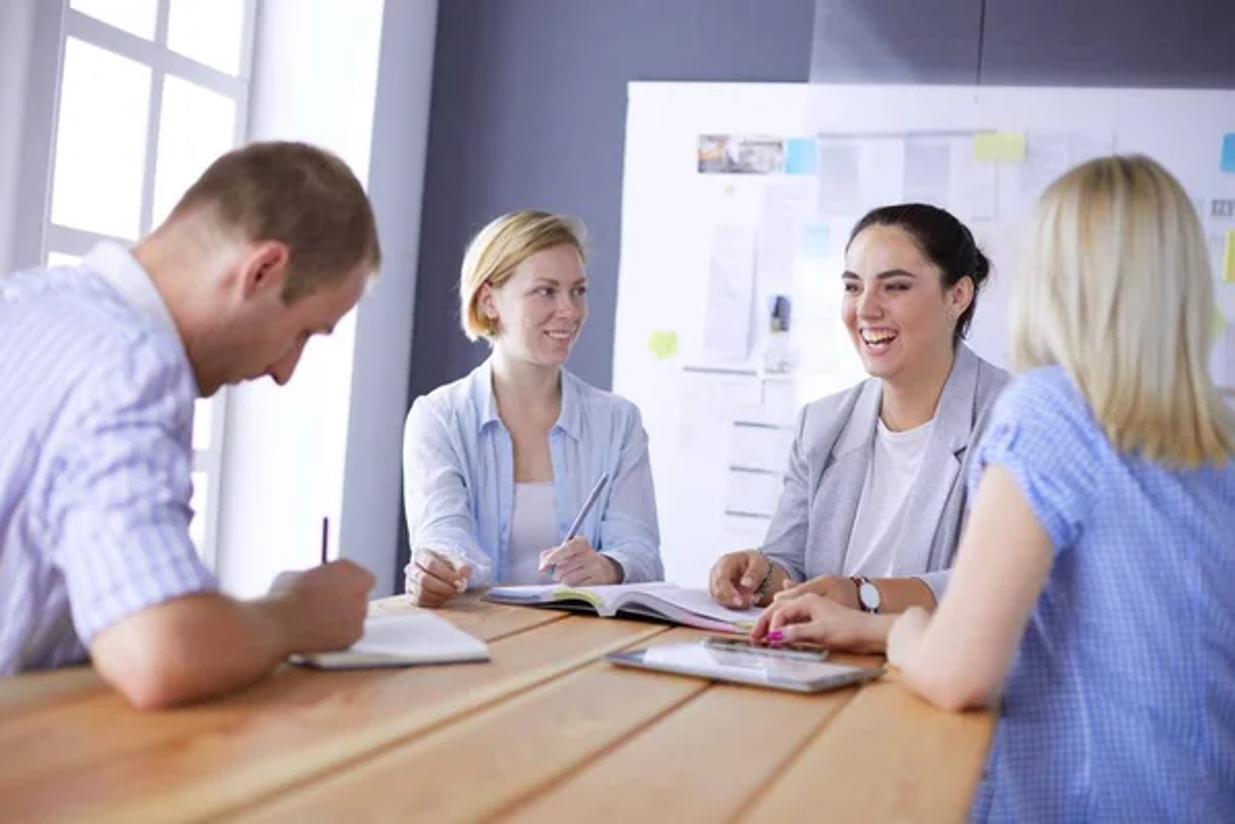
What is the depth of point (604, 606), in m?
1.846
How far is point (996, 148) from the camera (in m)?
3.559
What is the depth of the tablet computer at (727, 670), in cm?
141.1
